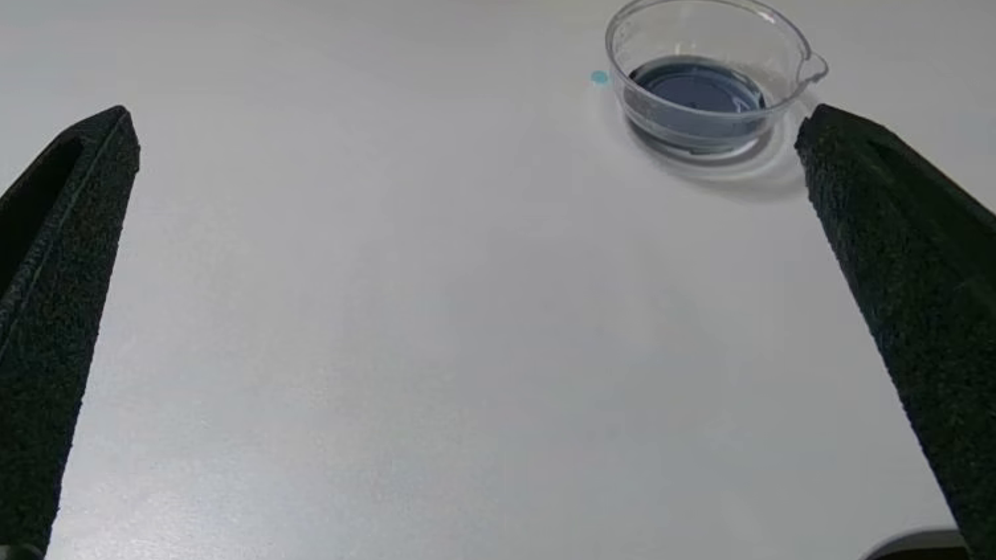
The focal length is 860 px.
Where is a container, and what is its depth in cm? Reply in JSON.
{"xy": [715, 64], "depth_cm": 42.4}
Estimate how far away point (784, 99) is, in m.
0.39
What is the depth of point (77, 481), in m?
0.29
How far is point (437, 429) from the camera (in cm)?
30.2
